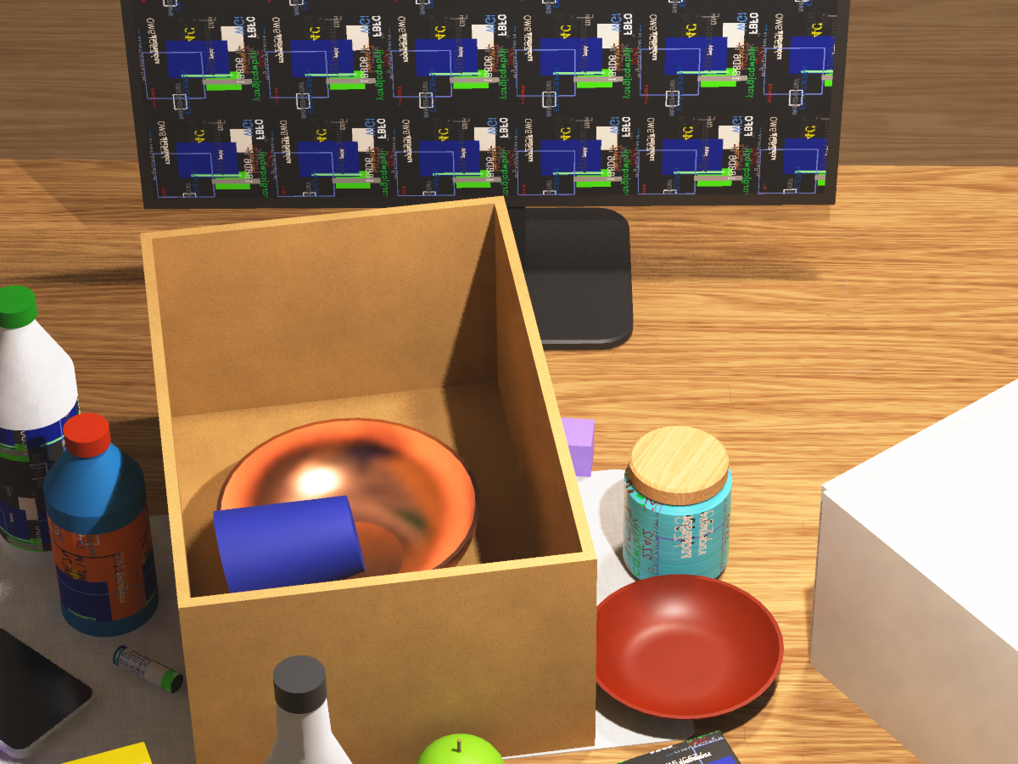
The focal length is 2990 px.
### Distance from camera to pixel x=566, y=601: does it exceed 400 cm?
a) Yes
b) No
b)

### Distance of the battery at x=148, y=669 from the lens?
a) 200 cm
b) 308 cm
a)

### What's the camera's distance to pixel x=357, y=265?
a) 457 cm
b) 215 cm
b)

